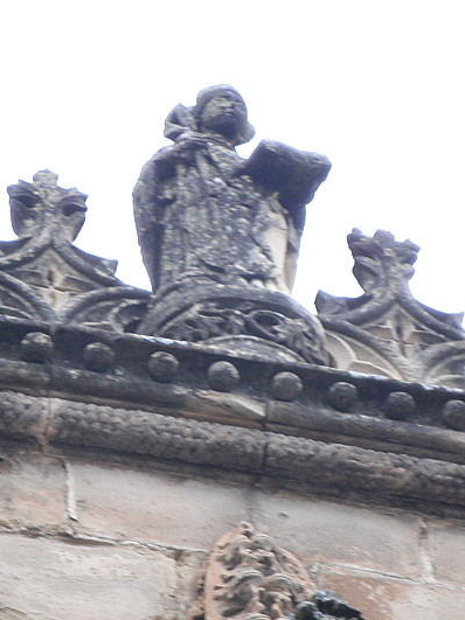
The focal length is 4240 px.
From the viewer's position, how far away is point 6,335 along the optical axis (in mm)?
12623

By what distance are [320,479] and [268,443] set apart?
0.63 ft

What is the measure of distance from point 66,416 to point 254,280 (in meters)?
2.25

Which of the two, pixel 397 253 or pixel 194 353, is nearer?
pixel 194 353

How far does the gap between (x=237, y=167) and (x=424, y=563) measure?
3764mm

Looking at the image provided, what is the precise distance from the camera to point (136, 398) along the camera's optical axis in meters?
12.5

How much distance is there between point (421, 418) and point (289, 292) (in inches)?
73.5

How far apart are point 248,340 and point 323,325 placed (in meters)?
1.05

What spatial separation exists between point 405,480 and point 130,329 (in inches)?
62.9

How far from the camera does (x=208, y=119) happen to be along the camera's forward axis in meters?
16.4

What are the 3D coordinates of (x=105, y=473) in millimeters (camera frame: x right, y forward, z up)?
(-363, 12156, -469)

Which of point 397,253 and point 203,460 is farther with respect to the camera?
point 397,253

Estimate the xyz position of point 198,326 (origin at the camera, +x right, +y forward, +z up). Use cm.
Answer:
(-11, 1348, -5)

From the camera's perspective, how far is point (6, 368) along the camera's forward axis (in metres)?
12.4

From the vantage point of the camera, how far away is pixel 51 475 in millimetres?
12023

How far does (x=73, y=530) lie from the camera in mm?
11601

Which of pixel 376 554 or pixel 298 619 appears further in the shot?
pixel 376 554

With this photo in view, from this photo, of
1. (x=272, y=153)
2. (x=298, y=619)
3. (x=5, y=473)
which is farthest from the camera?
(x=272, y=153)

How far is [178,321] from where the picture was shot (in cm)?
1355

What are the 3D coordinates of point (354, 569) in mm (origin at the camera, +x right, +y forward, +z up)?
(344, 11941, -730)

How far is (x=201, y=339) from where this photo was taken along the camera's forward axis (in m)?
13.4

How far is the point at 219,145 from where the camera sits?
52.6 ft

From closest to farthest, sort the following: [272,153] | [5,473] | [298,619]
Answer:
[298,619], [5,473], [272,153]
